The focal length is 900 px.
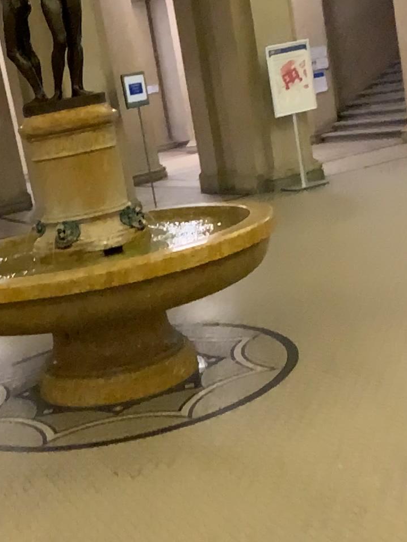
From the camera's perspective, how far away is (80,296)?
12.8 feet

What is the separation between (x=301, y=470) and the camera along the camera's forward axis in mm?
3456

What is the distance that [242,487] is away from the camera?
3.39 m

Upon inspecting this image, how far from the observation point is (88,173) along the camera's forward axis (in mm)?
4572

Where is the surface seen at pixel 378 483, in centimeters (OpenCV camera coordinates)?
(61, 75, 325)

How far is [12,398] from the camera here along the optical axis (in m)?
4.73

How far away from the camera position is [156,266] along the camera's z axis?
406cm

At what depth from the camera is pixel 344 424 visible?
384 cm

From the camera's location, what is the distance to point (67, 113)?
14.8ft

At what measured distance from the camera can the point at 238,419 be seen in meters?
4.10
